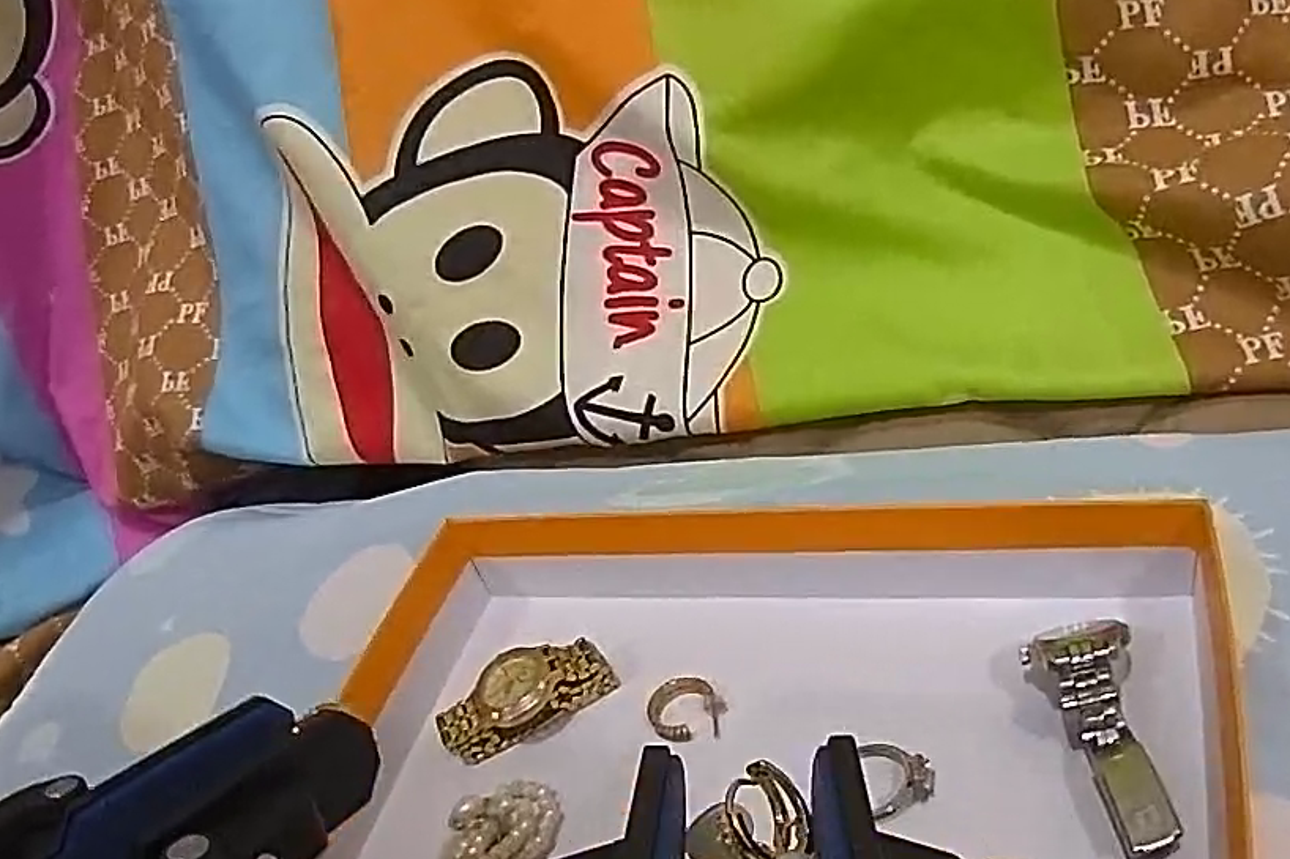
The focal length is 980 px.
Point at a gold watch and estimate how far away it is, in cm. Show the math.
Location: (538, 684)
Endpoints: (441, 735), (598, 650)
Size in the image = √((598 - 441)² + (735 - 650)²) = 179 px
Physical size ≈ 4.7 cm
Distance = focal length × physical size / size in the image = 980 × 4.7 / 179 = 25.7 cm
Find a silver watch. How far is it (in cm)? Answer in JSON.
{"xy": [1081, 662], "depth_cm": 20.4}
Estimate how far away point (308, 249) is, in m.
0.377
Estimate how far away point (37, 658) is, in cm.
45.4
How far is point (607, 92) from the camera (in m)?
0.343
